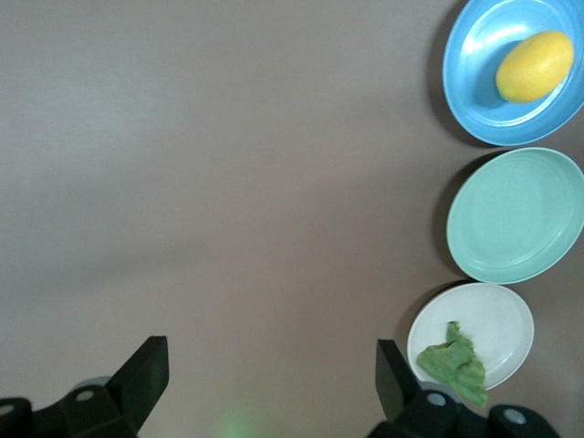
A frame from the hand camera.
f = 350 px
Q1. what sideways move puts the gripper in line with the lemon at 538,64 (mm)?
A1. Right 268 mm

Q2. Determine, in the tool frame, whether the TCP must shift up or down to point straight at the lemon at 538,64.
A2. Up

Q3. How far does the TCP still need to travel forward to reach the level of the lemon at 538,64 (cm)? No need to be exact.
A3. ~23 cm

